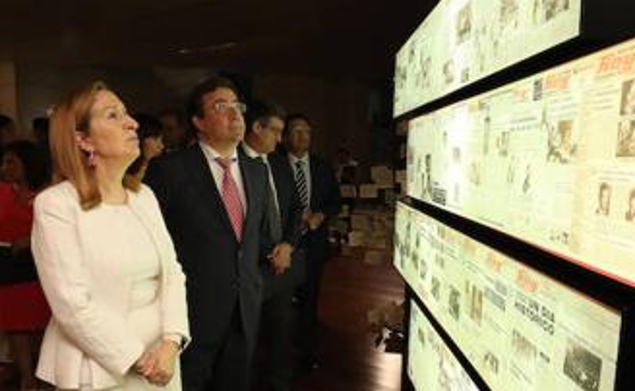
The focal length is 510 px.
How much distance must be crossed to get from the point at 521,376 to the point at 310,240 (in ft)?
7.80

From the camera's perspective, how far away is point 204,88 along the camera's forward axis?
2.12m

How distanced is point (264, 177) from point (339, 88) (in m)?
8.19

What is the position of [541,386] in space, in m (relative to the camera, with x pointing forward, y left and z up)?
(1.15, -0.51, -0.44)

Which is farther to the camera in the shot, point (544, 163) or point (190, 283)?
point (190, 283)

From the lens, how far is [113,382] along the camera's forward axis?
1502 millimetres

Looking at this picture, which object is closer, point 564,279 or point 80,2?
point 564,279

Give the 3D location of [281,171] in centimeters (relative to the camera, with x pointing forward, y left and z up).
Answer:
(276, 19, 13)

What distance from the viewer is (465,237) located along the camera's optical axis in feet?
5.69

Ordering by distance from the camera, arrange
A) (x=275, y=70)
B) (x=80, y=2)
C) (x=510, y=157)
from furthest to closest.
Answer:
(x=275, y=70), (x=80, y=2), (x=510, y=157)

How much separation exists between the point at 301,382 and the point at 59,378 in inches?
82.0

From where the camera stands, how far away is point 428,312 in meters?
2.27

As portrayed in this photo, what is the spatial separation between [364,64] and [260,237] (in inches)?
212

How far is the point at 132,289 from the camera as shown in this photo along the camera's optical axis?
1.59m

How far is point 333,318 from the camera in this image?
4632 millimetres

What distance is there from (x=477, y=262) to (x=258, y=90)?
27.7ft

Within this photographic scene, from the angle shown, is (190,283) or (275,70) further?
(275,70)

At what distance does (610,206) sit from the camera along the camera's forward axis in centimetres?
92

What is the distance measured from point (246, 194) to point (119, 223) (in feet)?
2.25

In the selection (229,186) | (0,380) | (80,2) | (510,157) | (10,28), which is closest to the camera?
(510,157)

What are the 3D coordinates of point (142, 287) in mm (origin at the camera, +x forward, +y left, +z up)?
(1621, 554, -294)

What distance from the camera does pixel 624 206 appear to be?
0.88 meters

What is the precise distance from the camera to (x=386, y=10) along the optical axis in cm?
439
